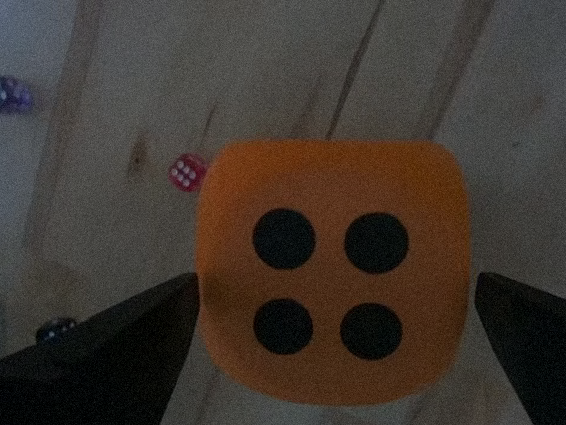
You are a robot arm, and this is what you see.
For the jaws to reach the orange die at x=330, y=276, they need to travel 0.3 centimeters left, 0.3 centimeters up and 0.1 centimeters forward.
